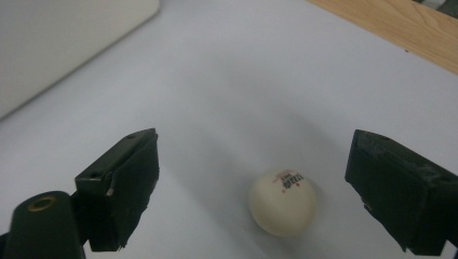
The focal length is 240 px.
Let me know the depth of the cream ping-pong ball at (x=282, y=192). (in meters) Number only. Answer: 0.128
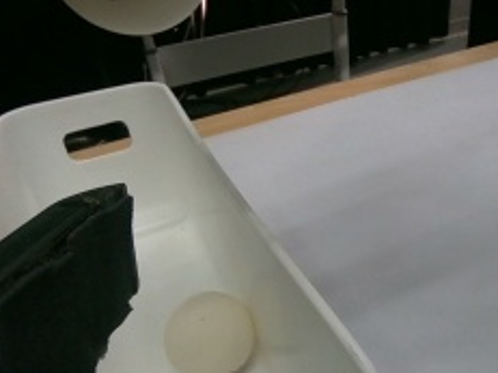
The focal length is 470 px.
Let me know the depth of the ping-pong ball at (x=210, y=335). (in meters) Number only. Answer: 0.207
